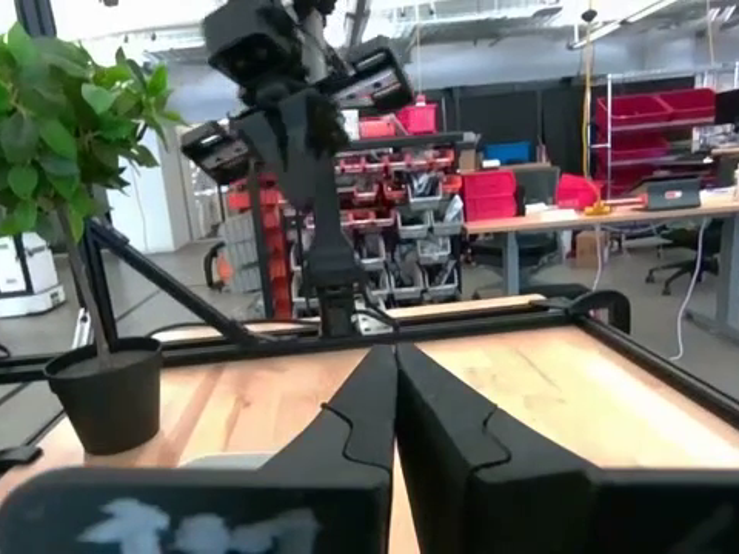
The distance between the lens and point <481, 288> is 2.53 m.
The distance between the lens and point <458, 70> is 3.84 m.
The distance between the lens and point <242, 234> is 2.20 m.
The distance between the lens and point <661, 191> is 1.95 m.
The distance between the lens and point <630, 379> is 0.54 m.
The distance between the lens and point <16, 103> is 0.35 m.
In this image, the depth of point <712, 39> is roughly 3.75 m.
